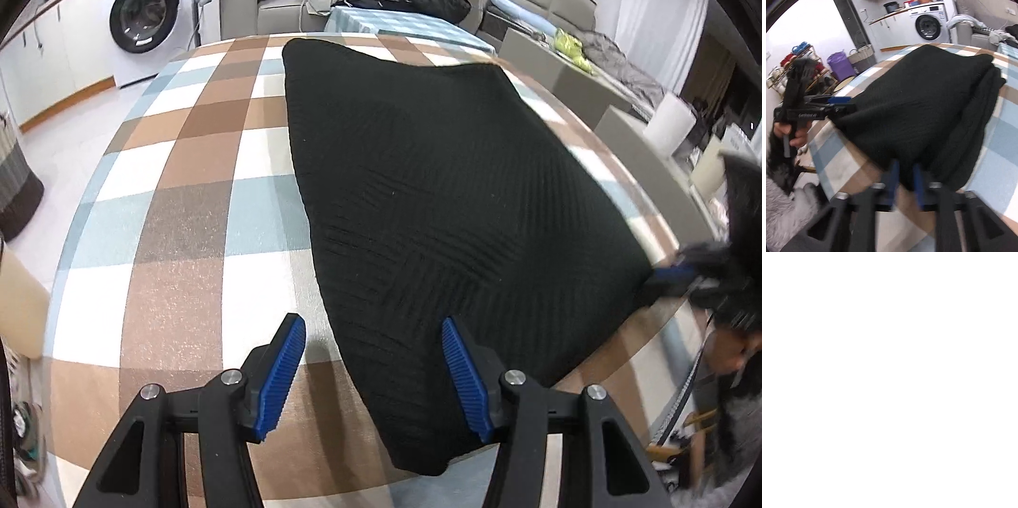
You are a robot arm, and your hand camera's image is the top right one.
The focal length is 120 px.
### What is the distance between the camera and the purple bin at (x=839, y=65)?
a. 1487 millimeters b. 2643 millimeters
a

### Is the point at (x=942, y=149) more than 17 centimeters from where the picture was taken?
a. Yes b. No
b

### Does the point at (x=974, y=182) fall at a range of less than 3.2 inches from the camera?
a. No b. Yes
a

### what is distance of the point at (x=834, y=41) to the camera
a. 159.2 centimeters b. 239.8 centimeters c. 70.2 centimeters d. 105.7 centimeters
a

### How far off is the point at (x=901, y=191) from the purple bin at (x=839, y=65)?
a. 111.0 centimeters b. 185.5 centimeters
b

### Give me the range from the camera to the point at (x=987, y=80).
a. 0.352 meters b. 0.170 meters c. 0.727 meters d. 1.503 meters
b

